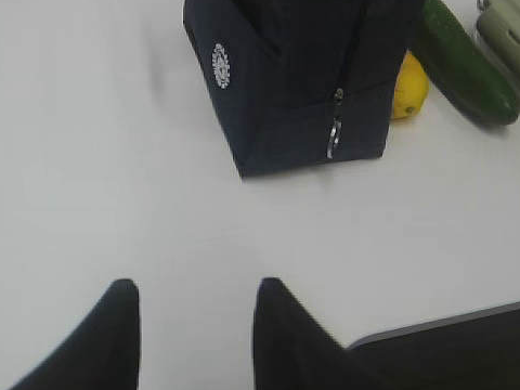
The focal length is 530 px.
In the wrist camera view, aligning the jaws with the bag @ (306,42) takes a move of 7.1 centimetres right and 3.3 centimetres up.
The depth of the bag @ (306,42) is 33.8 centimetres.
